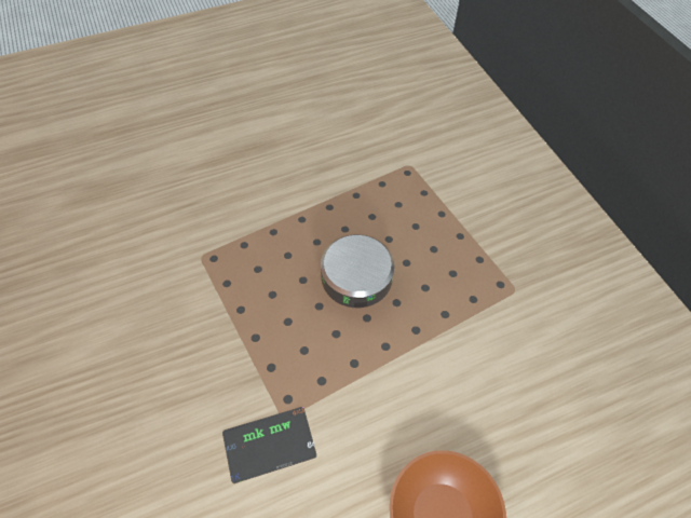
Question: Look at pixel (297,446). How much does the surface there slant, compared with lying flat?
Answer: 0 degrees

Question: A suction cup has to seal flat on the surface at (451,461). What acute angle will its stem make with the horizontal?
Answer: 30 degrees

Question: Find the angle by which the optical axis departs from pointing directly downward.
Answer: 33 degrees

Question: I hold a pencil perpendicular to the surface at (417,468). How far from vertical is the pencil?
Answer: 58 degrees

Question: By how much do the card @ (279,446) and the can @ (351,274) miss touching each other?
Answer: 0.12 metres

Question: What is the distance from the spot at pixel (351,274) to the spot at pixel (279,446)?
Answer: 0.20 metres

